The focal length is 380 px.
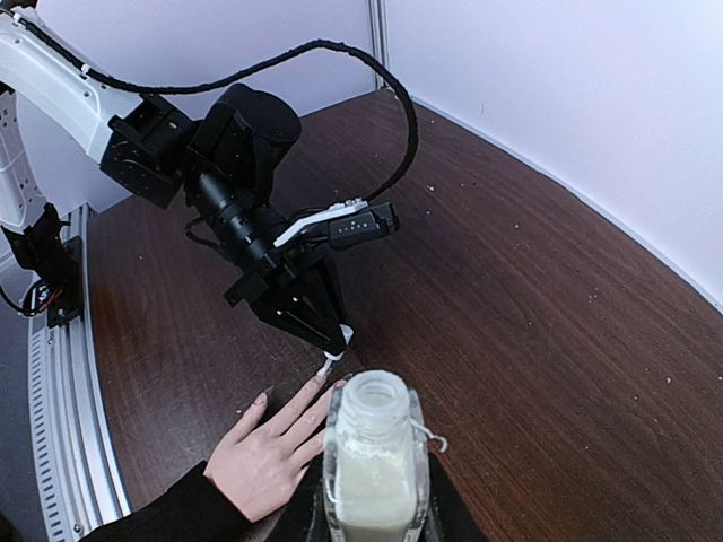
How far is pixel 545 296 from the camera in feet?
1.352

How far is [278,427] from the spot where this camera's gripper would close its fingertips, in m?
0.253

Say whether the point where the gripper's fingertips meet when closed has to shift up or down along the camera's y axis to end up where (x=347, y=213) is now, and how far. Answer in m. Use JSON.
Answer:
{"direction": "up", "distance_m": 0.096}

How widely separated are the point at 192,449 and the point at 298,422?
0.121 metres

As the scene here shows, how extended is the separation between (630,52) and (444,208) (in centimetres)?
34.6

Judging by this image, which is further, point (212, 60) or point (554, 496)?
point (212, 60)

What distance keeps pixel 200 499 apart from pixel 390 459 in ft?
0.958

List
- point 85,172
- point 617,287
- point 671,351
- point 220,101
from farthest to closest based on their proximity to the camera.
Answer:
point 85,172
point 617,287
point 671,351
point 220,101

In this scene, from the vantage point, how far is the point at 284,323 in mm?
321

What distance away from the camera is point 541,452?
11.80 inches

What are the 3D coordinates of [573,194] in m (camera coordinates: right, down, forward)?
(0.319, -0.114, 0.528)

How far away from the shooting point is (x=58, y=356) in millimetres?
401

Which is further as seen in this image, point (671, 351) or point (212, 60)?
point (212, 60)

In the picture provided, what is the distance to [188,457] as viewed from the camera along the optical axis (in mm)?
320

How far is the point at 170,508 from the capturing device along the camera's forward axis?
0.834 ft

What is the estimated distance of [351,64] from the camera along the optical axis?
0.788 metres

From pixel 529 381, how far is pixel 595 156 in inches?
14.37

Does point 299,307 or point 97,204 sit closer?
point 299,307

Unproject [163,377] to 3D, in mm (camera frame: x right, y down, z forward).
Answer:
(-231, 123, 381)

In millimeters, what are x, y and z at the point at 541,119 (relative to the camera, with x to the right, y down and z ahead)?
(284, -243, 547)

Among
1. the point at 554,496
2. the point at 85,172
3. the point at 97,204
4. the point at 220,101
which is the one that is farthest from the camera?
the point at 97,204

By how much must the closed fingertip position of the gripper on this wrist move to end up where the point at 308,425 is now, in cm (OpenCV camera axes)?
(-5.3, 8.4, 22.6)

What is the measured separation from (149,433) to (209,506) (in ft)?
0.425

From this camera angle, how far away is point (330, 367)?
14.17 inches

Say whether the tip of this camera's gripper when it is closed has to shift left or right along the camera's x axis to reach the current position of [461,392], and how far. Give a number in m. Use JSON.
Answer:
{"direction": "right", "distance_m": 0.089}

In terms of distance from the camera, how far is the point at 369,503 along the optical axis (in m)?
0.064

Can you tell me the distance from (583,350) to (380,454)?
0.376m
